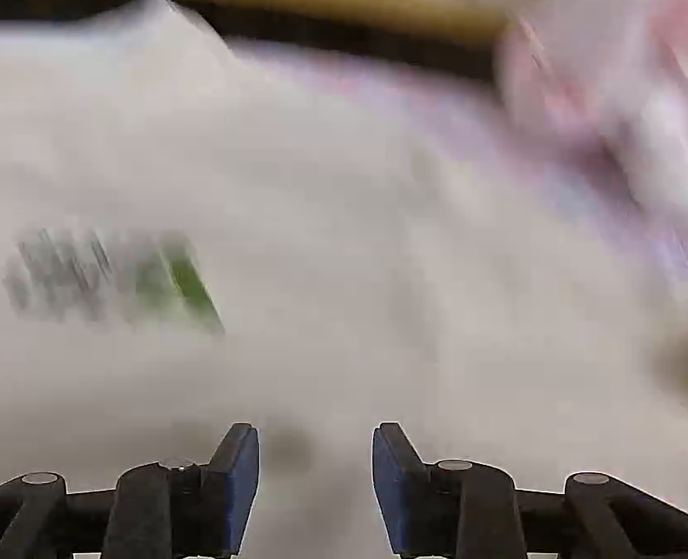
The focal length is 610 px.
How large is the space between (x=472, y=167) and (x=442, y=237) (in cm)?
6.7

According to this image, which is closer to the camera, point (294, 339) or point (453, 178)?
point (294, 339)

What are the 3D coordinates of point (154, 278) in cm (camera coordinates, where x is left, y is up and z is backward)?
(7.5, 0.0, -23.7)

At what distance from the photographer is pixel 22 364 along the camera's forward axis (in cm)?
19.9

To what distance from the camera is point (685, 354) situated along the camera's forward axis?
28.1 centimetres

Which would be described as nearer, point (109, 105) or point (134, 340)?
point (134, 340)

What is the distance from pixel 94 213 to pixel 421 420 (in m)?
0.16

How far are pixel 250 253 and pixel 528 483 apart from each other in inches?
5.78

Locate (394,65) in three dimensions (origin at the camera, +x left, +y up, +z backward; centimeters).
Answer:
(-3.4, 14.0, -39.1)

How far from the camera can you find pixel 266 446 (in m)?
0.20

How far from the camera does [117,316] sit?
8.73 inches

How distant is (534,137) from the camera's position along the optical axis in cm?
32.9

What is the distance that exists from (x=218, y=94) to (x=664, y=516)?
31.9 cm

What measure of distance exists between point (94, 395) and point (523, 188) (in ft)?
0.82

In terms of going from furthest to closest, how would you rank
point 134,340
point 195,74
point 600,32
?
1. point 195,74
2. point 600,32
3. point 134,340

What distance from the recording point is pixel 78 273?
23.0 cm

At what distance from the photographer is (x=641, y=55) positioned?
28.0 centimetres

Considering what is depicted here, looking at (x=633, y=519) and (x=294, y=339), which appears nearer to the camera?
(x=633, y=519)

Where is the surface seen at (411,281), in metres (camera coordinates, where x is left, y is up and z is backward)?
(-0.029, -0.001, -0.272)

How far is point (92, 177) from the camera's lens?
10.68 inches

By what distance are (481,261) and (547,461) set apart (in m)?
0.10

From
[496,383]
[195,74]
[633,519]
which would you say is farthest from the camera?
[195,74]

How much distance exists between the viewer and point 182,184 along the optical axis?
11.10 inches
